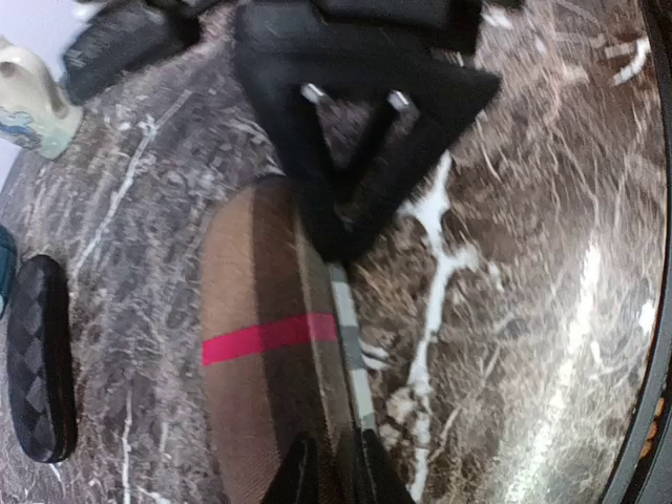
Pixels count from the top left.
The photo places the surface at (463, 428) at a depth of 12.3 centimetres.
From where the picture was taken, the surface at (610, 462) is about 9.5 centimetres away.
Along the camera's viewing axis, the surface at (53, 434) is 17.1 centimetres out.
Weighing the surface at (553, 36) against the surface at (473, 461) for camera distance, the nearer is the surface at (473, 461).
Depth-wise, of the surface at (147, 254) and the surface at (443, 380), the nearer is the surface at (443, 380).
